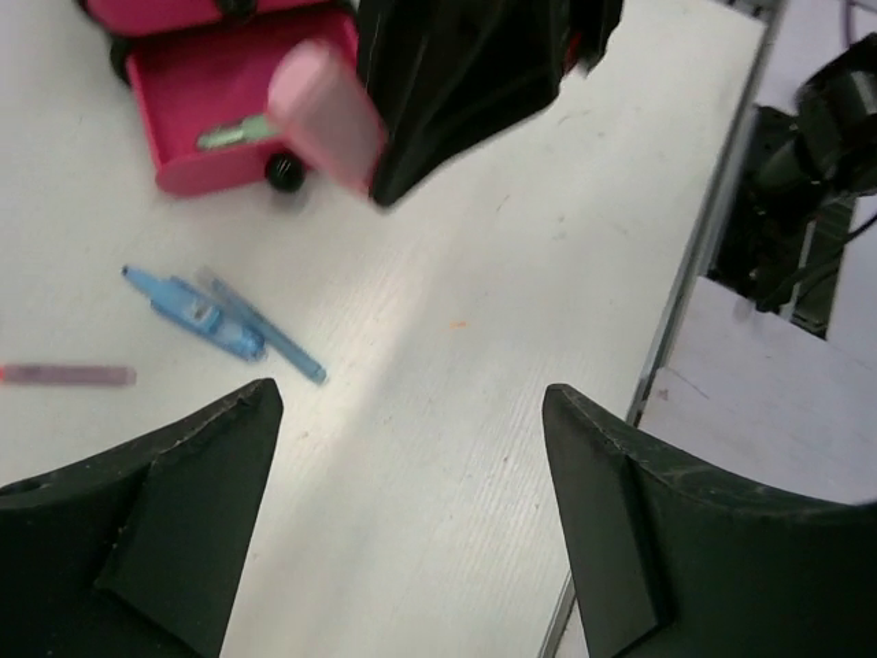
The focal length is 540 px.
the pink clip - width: 3cm
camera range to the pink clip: 15cm
